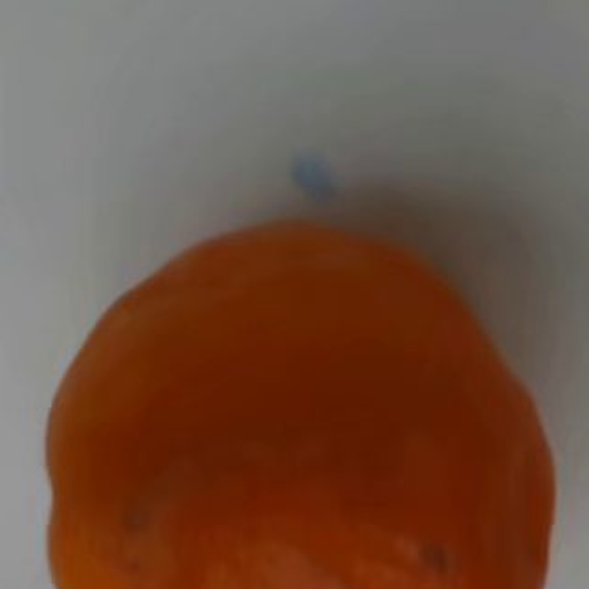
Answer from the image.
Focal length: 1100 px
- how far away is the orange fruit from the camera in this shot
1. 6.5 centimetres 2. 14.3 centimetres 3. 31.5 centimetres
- 2. 14.3 centimetres
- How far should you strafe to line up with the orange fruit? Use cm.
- left by 0.3 centimetres
